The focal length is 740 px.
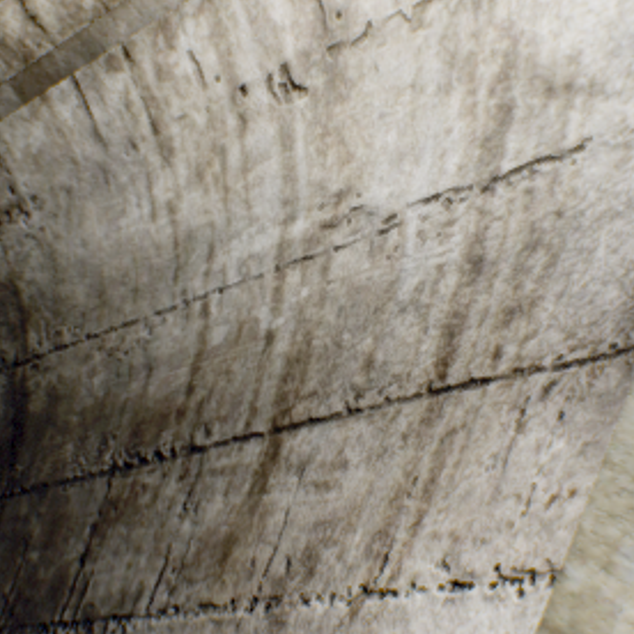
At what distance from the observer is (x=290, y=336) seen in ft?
4.14

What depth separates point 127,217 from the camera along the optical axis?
52.1 inches

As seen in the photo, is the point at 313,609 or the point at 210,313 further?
the point at 210,313

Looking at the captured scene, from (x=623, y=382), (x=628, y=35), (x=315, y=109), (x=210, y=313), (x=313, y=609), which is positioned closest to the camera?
(x=628, y=35)

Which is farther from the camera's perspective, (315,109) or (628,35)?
(315,109)

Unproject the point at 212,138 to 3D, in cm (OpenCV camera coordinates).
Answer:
(-17, -29, 118)

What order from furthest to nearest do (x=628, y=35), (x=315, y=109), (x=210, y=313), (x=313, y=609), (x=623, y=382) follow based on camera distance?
(x=210, y=313) > (x=313, y=609) > (x=315, y=109) > (x=623, y=382) > (x=628, y=35)

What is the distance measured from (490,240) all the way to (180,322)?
602 millimetres

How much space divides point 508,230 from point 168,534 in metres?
0.83

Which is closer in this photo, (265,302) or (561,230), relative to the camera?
(561,230)

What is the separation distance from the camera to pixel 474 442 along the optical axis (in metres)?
1.09

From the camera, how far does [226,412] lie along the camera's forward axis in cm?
134

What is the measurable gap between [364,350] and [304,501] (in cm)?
27

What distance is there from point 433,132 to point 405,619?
0.72 meters

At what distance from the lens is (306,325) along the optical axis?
124 cm

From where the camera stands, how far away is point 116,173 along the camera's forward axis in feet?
4.20

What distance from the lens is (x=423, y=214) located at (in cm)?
110

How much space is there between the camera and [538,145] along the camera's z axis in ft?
3.28

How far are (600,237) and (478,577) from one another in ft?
1.66

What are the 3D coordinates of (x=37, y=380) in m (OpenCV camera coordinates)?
(-0.59, 0.13, 1.58)

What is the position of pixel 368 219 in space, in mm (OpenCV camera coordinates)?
(82, -157, 1144)

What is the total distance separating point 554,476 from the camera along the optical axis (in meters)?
1.02

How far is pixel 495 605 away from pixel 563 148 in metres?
0.64
